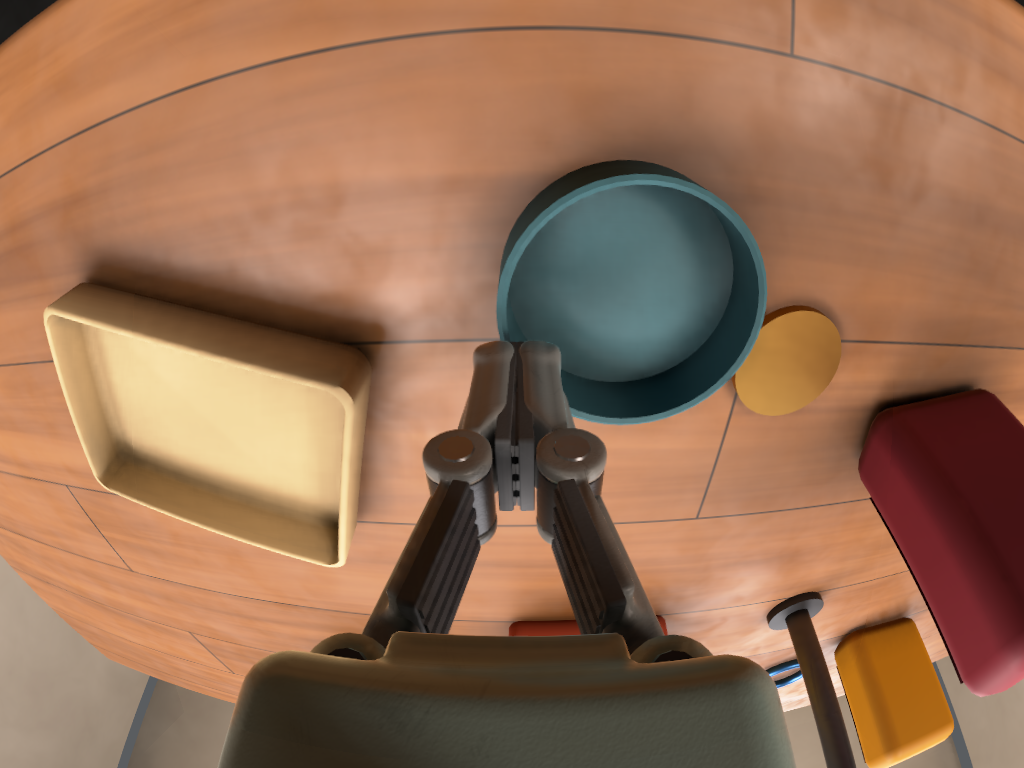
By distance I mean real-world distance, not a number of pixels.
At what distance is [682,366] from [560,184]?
0.09 metres

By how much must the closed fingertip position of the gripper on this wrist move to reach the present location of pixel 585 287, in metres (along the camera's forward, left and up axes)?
(0.029, -0.024, 0.039)

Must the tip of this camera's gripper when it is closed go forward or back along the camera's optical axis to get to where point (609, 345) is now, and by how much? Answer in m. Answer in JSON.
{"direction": "forward", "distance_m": 0.043}

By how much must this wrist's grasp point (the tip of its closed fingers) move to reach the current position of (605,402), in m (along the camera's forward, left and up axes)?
(0.040, -0.033, -0.002)

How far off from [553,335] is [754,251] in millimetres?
78

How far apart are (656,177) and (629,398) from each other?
85 mm

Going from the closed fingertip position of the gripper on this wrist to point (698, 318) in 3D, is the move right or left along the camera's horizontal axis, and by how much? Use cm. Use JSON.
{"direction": "right", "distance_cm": 6.8}

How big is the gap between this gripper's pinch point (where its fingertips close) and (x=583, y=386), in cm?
5.3

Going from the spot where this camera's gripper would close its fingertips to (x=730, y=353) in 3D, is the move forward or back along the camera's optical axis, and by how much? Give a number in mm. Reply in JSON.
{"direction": "forward", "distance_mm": 23}

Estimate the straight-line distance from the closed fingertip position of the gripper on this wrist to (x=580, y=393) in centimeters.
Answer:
4.7

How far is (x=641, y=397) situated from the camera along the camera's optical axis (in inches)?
7.00

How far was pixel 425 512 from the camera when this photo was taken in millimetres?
89

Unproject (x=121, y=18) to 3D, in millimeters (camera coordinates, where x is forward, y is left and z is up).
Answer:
(102, 147, 137)

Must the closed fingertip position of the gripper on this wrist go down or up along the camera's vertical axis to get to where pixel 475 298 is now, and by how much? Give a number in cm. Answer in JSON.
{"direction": "up", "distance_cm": 3.6}

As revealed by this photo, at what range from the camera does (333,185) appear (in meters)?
0.15

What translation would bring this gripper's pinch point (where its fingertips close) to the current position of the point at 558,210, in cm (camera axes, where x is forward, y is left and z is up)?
(-0.9, -1.1, 5.3)

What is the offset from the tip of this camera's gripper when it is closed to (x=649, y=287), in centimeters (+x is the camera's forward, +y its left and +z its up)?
(2.8, -4.7, 3.9)

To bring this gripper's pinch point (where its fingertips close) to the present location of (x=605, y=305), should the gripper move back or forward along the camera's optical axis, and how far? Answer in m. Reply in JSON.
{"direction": "forward", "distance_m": 0.033}

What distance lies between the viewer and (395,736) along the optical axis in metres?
0.04

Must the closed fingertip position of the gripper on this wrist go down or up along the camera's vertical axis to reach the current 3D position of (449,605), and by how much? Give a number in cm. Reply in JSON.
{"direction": "down", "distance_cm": 3.8}
